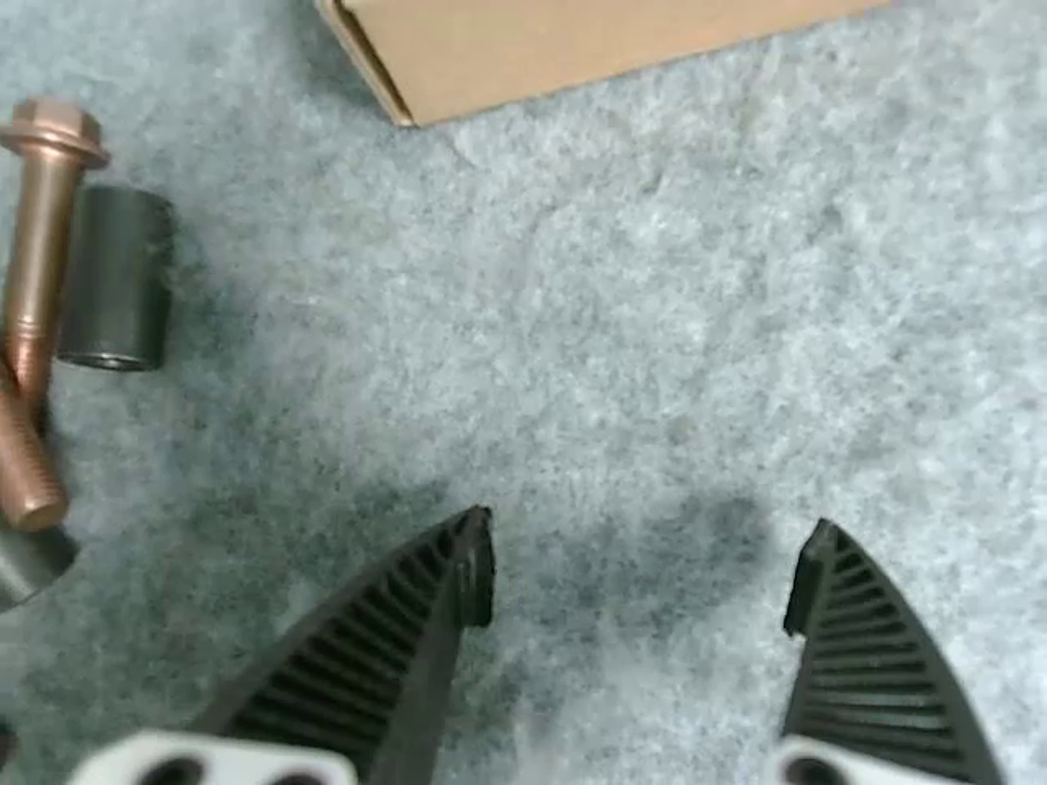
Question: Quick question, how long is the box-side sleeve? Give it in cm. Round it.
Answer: Estimated 4 centimeters.

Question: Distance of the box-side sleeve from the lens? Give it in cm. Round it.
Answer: Looks like 14 centimeters.

